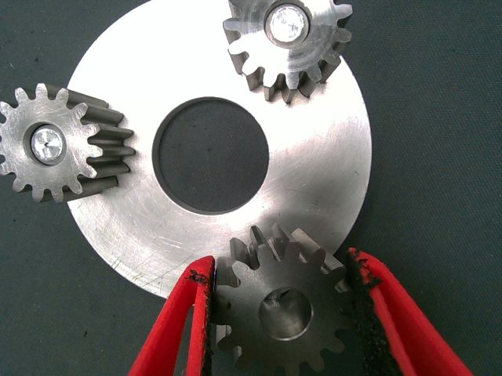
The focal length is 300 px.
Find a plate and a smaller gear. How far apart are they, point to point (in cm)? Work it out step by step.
Plate: at (329, 188), depth ≈ 13.0 cm
Smaller gear: at (284, 309), depth ≈ 9.1 cm
Difference across the image ≈ 4.3 cm
Depth difference = 13.0 - 9.1 = 3.9 cm
Distance = sqrt(difference across the image^2 + depth difference^2) = sqrt(4.3^2 + 3.9^2) = 5.8 cm
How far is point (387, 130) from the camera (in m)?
0.13
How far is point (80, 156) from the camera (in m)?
0.10
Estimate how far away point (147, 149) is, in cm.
12.9
